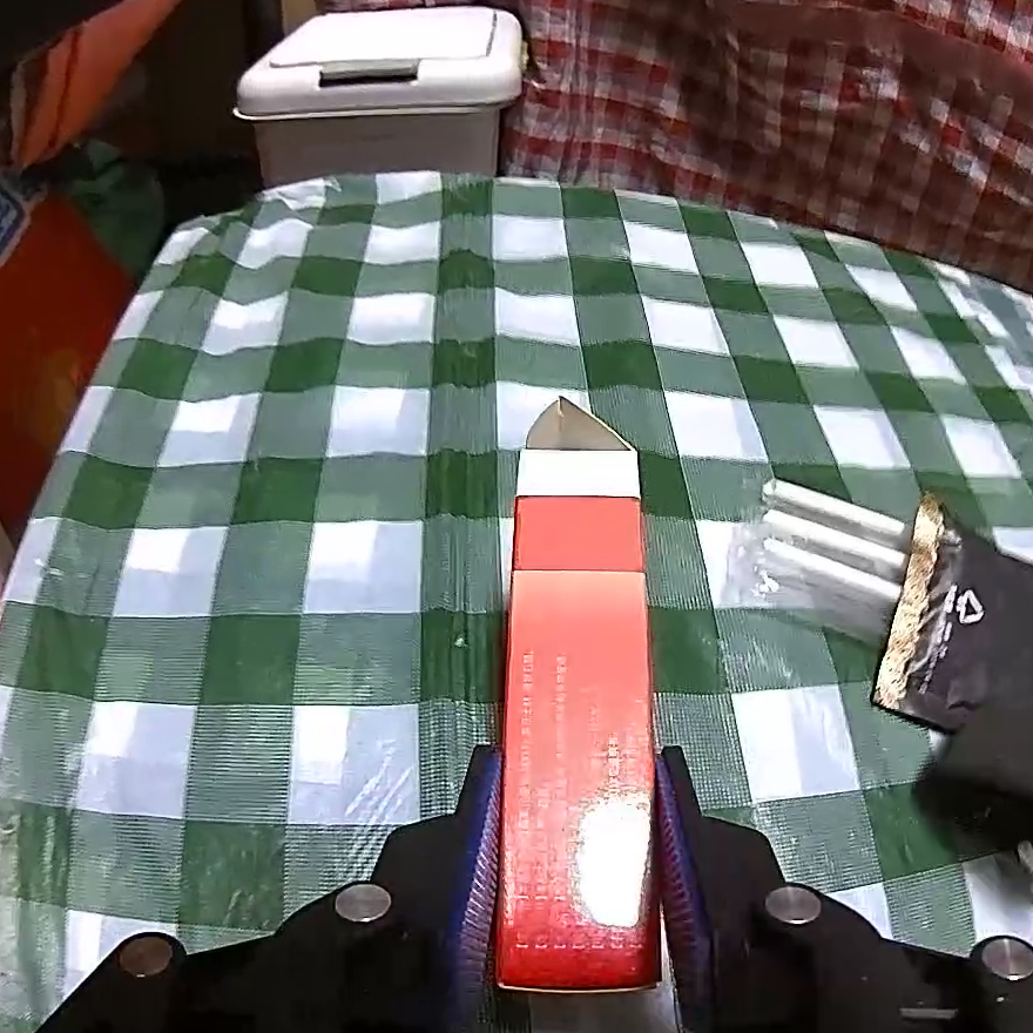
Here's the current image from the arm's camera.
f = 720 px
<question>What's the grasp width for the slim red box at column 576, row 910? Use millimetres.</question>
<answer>25</answer>
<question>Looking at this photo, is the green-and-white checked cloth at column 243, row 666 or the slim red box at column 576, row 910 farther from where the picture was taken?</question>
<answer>green-and-white checked cloth</answer>
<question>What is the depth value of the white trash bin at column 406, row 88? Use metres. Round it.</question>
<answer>0.36</answer>
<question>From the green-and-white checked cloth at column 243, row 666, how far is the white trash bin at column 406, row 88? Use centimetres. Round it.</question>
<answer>38</answer>
